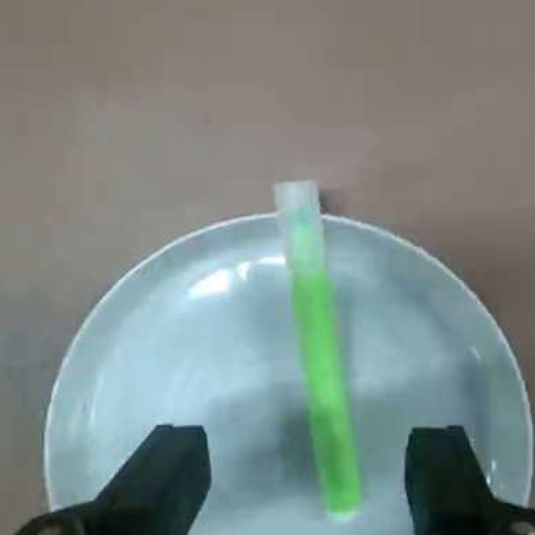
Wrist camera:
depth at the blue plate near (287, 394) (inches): 8.6
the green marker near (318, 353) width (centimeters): 1.7
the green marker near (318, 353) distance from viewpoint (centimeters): 20.9
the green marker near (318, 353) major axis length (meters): 0.136
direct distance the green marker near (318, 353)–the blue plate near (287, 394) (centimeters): 2.4
